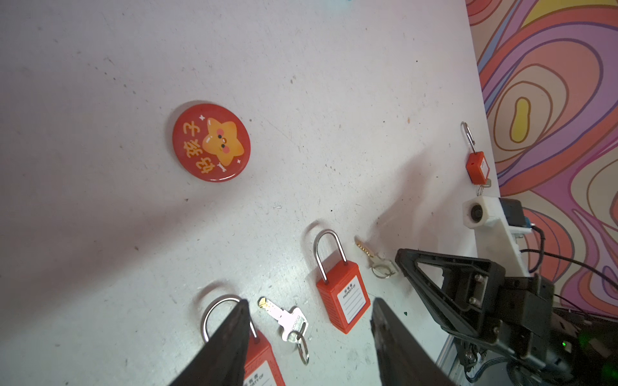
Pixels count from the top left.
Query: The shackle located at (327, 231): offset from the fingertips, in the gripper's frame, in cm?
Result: 1.7 centimeters to the right; 3.4 centimeters down; 10.1 centimeters forward
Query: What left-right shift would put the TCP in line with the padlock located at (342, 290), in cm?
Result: 2.9 centimeters to the right
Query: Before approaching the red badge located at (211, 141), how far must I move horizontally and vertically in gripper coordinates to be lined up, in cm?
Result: 6.5 centimeters to the left; 5.0 centimeters up
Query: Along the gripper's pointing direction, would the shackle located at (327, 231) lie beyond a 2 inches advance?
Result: yep
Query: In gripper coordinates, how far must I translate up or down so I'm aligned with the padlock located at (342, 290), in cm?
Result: 7.1 centimeters down
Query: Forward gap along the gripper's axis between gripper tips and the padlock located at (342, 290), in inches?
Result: about 2.8 inches
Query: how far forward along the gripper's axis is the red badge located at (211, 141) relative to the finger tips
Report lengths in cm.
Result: about 8.1 centimeters
